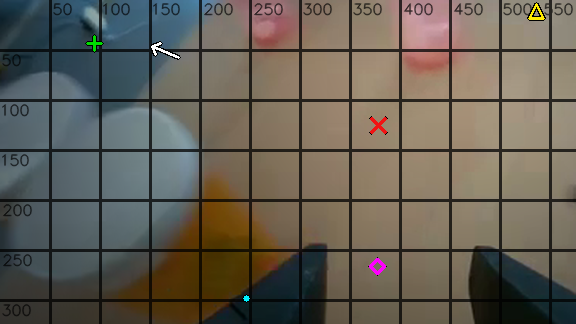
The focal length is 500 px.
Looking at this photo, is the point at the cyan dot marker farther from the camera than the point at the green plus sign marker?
No
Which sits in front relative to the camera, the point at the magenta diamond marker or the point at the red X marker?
The point at the magenta diamond marker
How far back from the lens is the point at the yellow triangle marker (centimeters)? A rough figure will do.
19 cm
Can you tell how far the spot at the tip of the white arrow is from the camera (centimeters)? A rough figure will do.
190 cm
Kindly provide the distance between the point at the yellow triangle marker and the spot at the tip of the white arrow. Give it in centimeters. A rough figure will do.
184 cm
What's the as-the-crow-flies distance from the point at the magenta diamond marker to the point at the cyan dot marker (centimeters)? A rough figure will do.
9 cm
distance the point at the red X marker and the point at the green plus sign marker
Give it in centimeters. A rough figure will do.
208 cm
